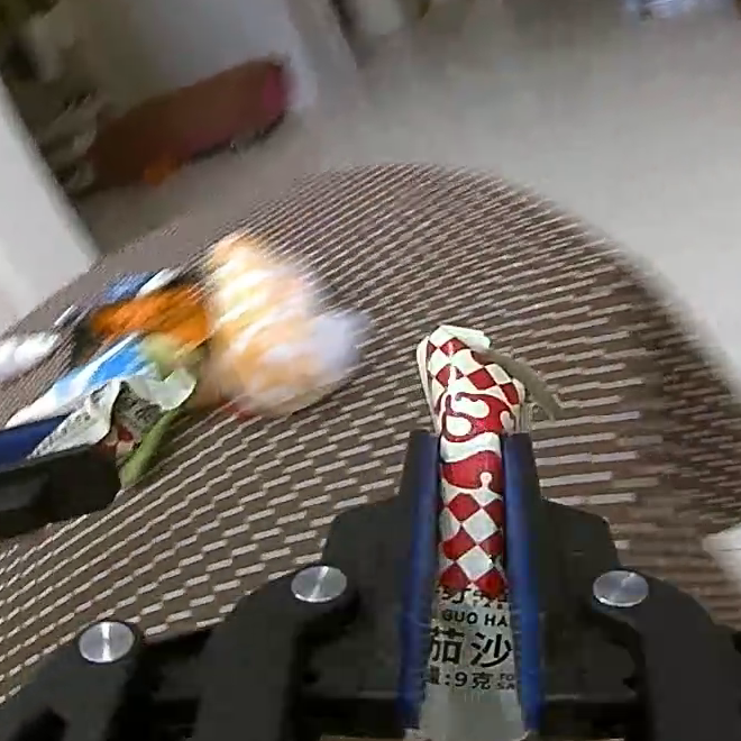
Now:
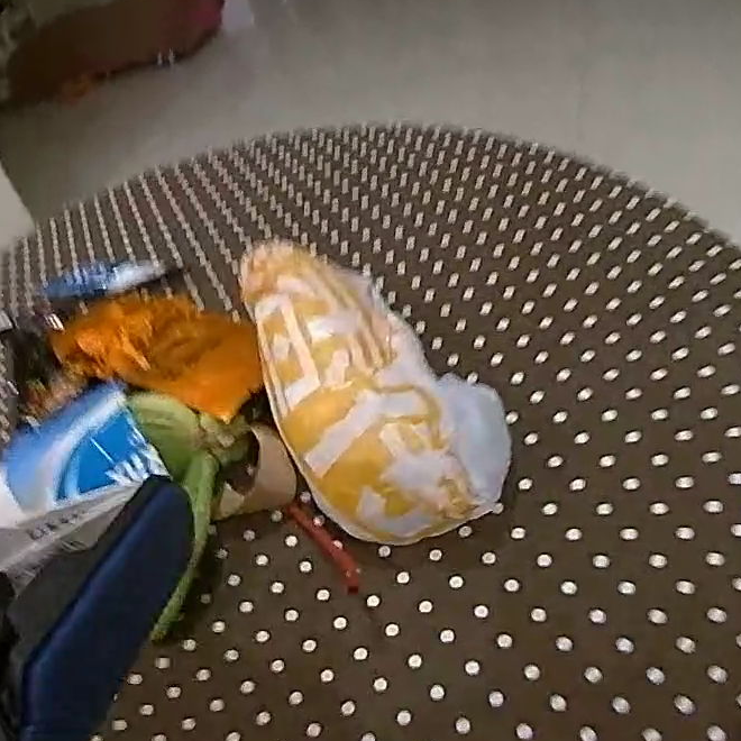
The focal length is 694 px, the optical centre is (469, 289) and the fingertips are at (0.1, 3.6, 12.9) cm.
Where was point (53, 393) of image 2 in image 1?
[97, 351]
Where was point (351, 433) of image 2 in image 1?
[247, 337]
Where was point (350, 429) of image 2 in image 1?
[247, 335]
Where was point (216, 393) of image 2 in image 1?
[196, 332]
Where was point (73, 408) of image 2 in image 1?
[105, 351]
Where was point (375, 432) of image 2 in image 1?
[259, 334]
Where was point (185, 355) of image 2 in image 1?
[184, 315]
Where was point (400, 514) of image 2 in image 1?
[273, 387]
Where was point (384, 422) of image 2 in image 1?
[266, 328]
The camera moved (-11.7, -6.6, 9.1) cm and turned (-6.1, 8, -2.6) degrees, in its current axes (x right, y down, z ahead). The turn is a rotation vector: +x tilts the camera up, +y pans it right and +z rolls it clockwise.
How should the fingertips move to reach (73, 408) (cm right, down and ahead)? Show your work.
In image 1: (105, 351)
Lens distortion: too large to triangulate
Estimated depth ≈ 23.3 cm
Right of the camera ≈ -15.3 cm
Down from the camera ≈ 4.6 cm
Offset = (right, down, depth) - fingertips = (-15.3, 4.6, 23.3) - (0.1, 3.6, 12.9) = (-15.4, 1.0, 10.4) cm
Between the fingers? no
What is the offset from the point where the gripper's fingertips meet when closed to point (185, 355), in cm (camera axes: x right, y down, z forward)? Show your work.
In image 1: (184, 315)
Lens distortion: too large to triangulate
Estimated depth ≈ 26.4 cm
Right of the camera ≈ -11.5 cm
Down from the camera ≈ 2.7 cm
Offset = (right, down, depth) - fingertips = (-11.5, 2.7, 26.4) - (0.1, 3.6, 12.9) = (-11.6, -0.9, 13.5) cm
Between the fingers? no
